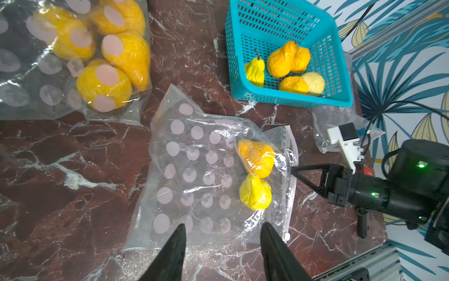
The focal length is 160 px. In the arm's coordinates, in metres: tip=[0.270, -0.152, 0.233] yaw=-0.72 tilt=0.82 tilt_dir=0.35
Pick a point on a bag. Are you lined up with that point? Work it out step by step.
Bag: at (197, 172)
Spot straight below the gripper: (168, 195)
Offset right in the picture ≈ 0.052 m
Offset up in the picture ≈ 0.041 m
Picture right, in the arm's axes = (cos(yaw), sin(yaw)) = (cos(-0.72), sin(-0.72)) = (0.752, -0.659)
Picture up, in the arm's axes = (-sin(yaw), cos(yaw)) = (0.659, 0.752)
Move = offset right · picture right + offset up · picture up = 0.052 · (0.752, -0.659) + 0.041 · (0.659, 0.752) = (0.066, -0.003) m
Goal = tip + move = (0.270, -0.152) + (0.066, -0.003) = (0.336, -0.155) m
Length of the move = √(0.066² + (-0.003)²) = 0.066 m
Lined up (within 0.02 m)? 0.066 ≥ 0.02, so no
